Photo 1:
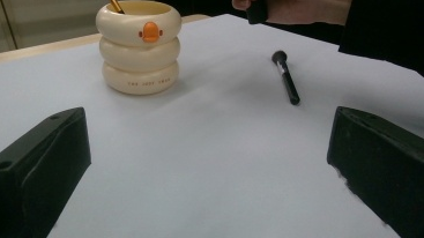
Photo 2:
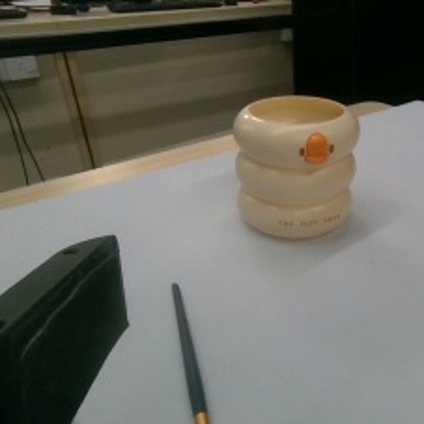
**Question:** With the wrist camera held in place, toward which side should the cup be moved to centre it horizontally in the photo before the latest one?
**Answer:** Right

